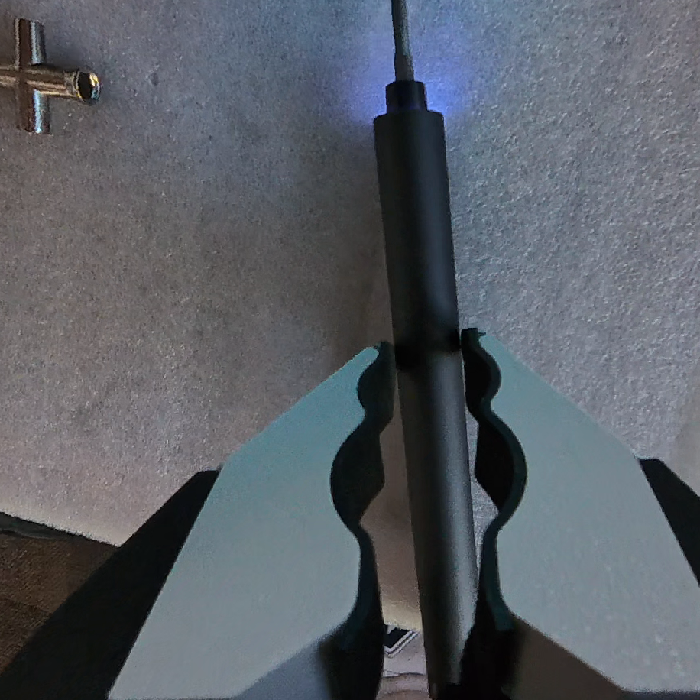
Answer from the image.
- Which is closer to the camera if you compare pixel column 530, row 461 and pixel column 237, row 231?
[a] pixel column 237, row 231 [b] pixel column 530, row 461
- [b]
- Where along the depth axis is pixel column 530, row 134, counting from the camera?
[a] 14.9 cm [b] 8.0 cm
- [a]
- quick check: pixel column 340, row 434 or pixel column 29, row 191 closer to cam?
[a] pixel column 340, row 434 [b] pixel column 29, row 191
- [a]
